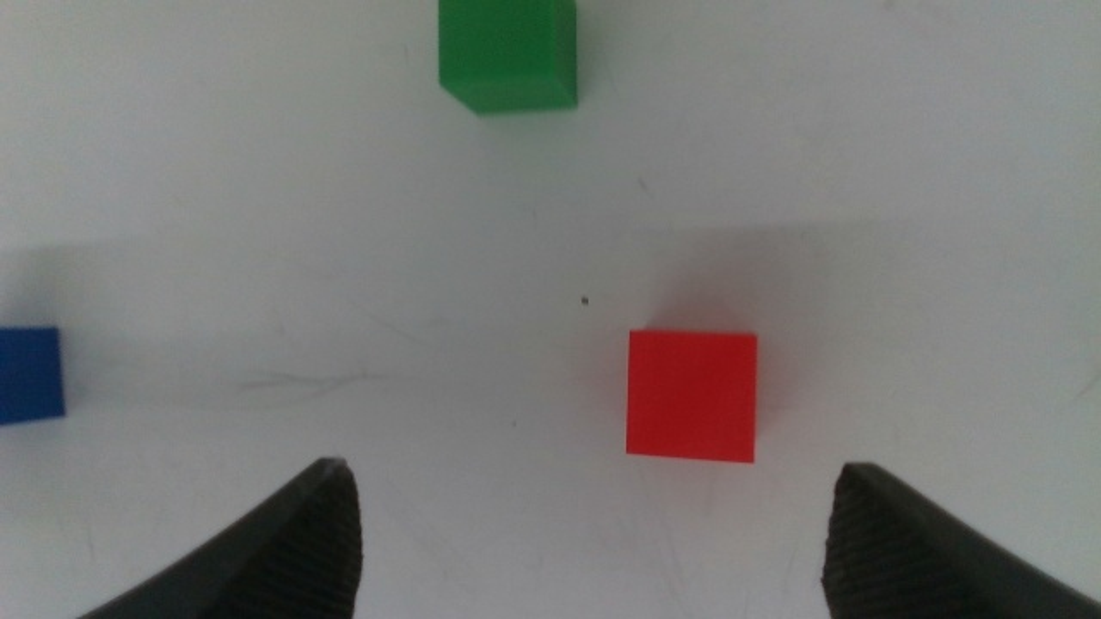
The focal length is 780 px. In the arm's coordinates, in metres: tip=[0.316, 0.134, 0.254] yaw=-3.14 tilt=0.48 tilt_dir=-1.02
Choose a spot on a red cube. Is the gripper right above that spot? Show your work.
Red cube: at (694, 394)
Where the gripper would land: (696, 417)
Offset right in the image: about -0.001 m
Offset up in the image: about 0.009 m
Image right, in the arm's axes = (cos(yaw), sin(yaw)) = (cos(-3.14), sin(-3.14)) = (-1.000, -0.002)
Image up, in the arm's axes = (-sin(yaw), cos(yaw)) = (0.002, -1.000)
Move = offset right * image right + offset up * image up = -0.001 * (-1.000, -0.002) + 0.009 * (0.002, -1.000) = (0.001, -0.009) m
Target = tip + move = (0.316, 0.134) + (0.001, -0.009) = (0.317, 0.125) m
Distance to move = sqrt(0.001^2 + (-0.009)^2) = 0.009 m
Lined up (within 0.02 m)? 0.009 < 0.02, so yes
